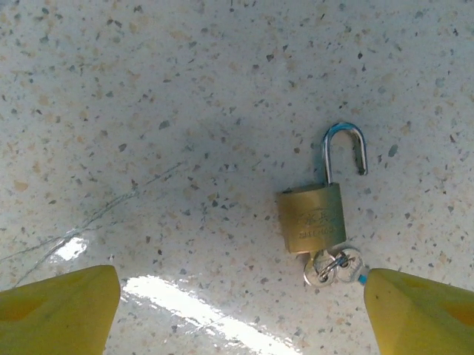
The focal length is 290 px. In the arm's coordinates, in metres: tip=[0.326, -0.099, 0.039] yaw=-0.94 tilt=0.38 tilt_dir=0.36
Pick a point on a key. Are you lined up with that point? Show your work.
Key: at (333, 265)
Going straight down, the gripper lands at: (233, 250)
Error right in the image ≈ 0.043 m
Error up in the image ≈ -0.007 m
Image right, in the arm's axes = (cos(yaw), sin(yaw)) = (cos(-0.94), sin(-0.94)) = (0.590, -0.808)
Image up, in the arm's axes = (-sin(yaw), cos(yaw)) = (0.808, 0.590)
Move = error right × image right + error up × image up = 0.043 × (0.590, -0.808) + (-0.007) × (0.808, 0.590) = (0.020, -0.039) m
Goal = tip + move = (0.326, -0.099) + (0.020, -0.039) = (0.346, -0.138) m
Length of the move = √(0.020² + (-0.039)²) = 0.044 m
Lined up (within 0.02 m)? 0.044 ≥ 0.02, so no
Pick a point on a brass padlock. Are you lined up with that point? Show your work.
Brass padlock: at (312, 219)
Going straight down, the gripper lands at: (233, 250)
Error right in the image ≈ 0.029 m
Error up in the image ≈ 0.017 m
Image right, in the arm's axes = (cos(yaw), sin(yaw)) = (cos(-0.94), sin(-0.94)) = (0.590, -0.808)
Image up, in the arm's axes = (-sin(yaw), cos(yaw)) = (0.808, 0.590)
Move = error right × image right + error up × image up = 0.029 × (0.590, -0.808) + 0.017 × (0.808, 0.590) = (0.031, -0.013) m
Goal = tip + move = (0.326, -0.099) + (0.031, -0.013) = (0.357, -0.112) m
Length of the move = √(0.031² + (-0.013)²) = 0.034 m
Lined up (within 0.02 m)? 0.034 ≥ 0.02, so no
